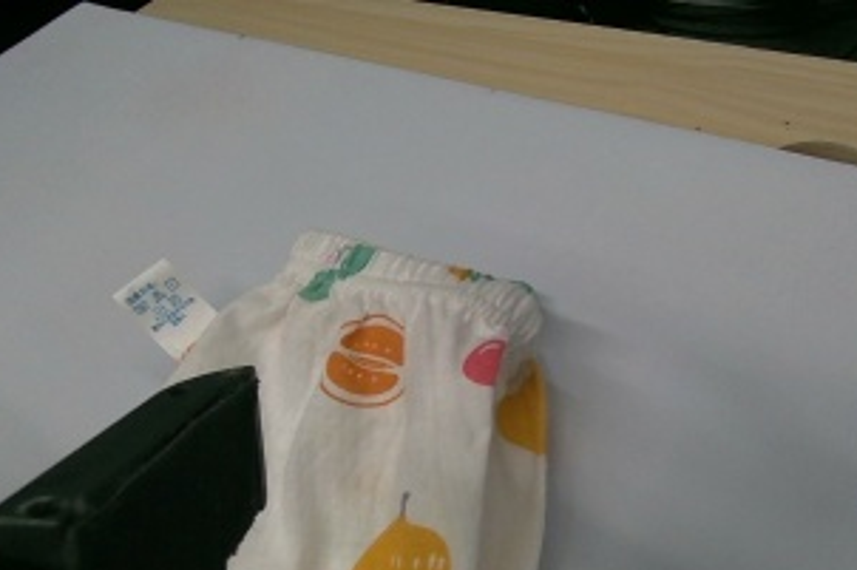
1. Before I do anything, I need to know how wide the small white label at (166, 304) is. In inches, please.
0.7 inches or so.
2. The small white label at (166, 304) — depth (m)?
I'd say 0.214 meters.
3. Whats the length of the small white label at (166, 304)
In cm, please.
That's around 3.1 centimeters.
